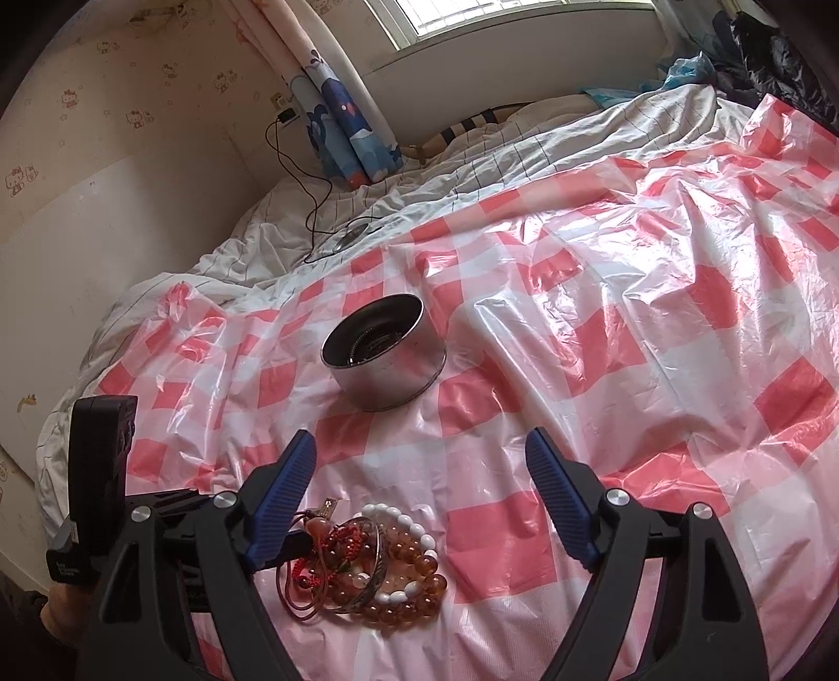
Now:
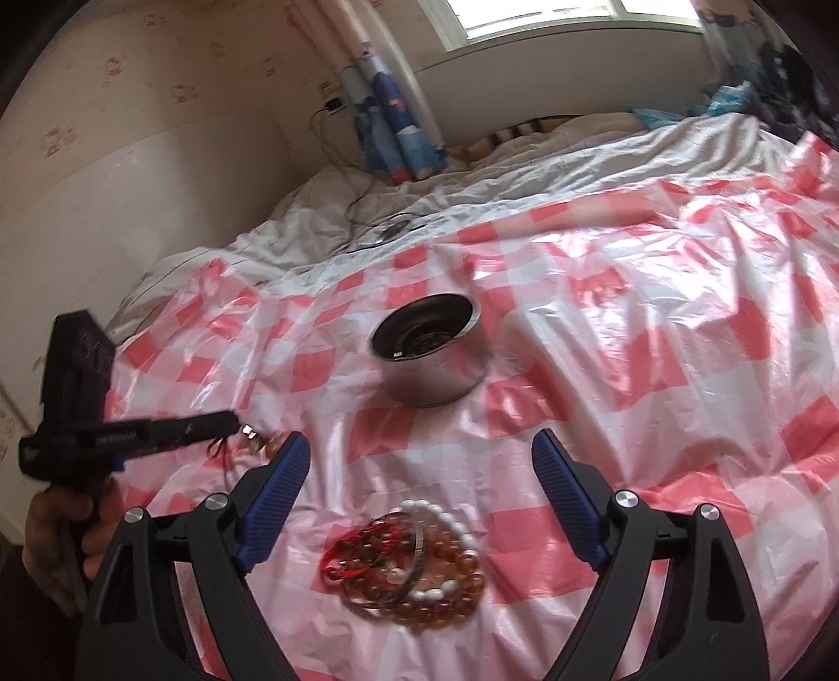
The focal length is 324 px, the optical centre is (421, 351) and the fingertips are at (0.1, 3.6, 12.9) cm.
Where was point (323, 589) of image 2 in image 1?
[297, 597]
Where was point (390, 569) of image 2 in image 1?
[356, 573]
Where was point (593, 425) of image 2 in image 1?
[545, 414]
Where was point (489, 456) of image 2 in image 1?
[444, 455]
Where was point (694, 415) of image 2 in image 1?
[653, 393]
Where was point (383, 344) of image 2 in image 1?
[336, 352]
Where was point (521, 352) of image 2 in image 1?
[471, 346]
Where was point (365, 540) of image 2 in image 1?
[332, 546]
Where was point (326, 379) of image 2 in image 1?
[290, 391]
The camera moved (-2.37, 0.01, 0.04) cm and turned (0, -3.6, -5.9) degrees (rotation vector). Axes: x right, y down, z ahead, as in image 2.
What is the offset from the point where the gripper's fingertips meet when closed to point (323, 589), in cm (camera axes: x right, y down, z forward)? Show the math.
Match in image 1: (297, 597)
Lens distortion: too large to triangulate
Depth by eye ≈ 15.0 cm
Right of the camera ≈ -5.9 cm
Down from the camera ≈ 14.4 cm
From the fingertips = (right, down, depth) − fingertips = (-5.9, 14.4, 15.0) − (0.1, 3.6, 12.9) = (-6.0, 10.8, 2.1) cm
Between the fingers? no
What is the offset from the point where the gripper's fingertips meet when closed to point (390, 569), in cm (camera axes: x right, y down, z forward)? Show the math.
Match in image 1: (356, 573)
Lens distortion: too large to triangulate
Depth by eye ≈ 15.3 cm
Right of the camera ≈ -1.8 cm
Down from the camera ≈ 12.4 cm
From the fingertips = (right, down, depth) − fingertips = (-1.8, 12.4, 15.3) − (0.1, 3.6, 12.9) = (-1.9, 8.8, 2.4) cm
Between the fingers? no
